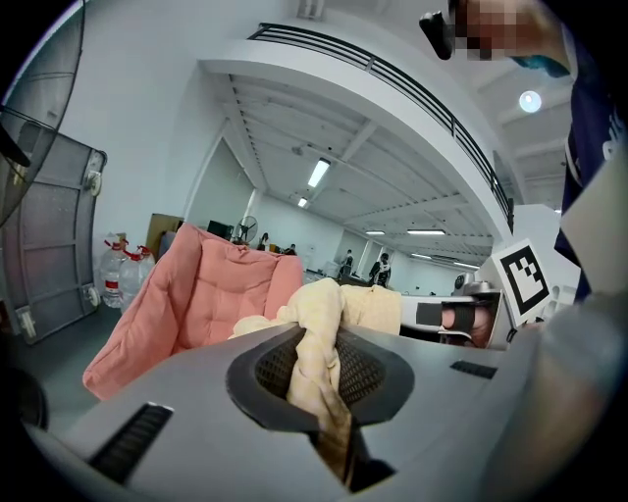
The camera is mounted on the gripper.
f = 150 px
### Less than 40 cm between the lens and the pink chair near [197, 298]?
No.

### For the log: distance between the pink chair near [197, 298] and the spot at pixel [362, 153] (centimeters)?
277 cm.

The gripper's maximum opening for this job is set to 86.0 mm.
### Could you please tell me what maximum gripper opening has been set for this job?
86.0 mm

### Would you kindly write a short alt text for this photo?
Fisheye view from a gripper holding light yellow fabric near a pink padded seat in a large white indoor space.

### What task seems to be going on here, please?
A gripper seems to be handling a pale yellow piece of fabric.

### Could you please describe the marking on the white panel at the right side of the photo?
A black-and-white square fiducial marker

